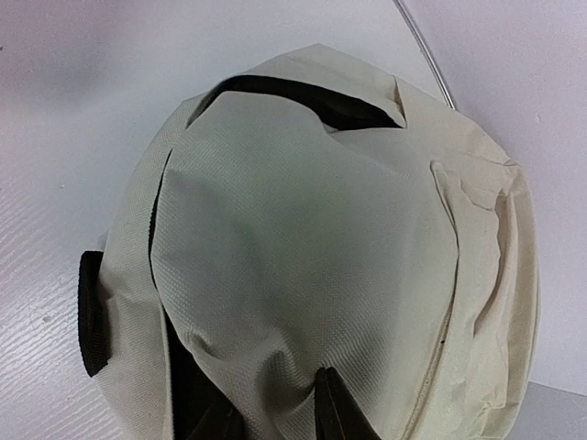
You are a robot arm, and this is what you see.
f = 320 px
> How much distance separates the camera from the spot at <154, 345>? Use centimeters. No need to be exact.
11 centimeters
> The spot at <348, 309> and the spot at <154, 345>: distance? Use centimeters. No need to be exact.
8 centimeters
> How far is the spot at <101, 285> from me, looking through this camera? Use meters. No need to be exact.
0.13 meters
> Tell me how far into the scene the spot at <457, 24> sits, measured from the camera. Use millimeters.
289 millimeters
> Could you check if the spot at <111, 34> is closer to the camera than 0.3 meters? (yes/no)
Yes
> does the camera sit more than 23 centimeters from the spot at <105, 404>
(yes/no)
No
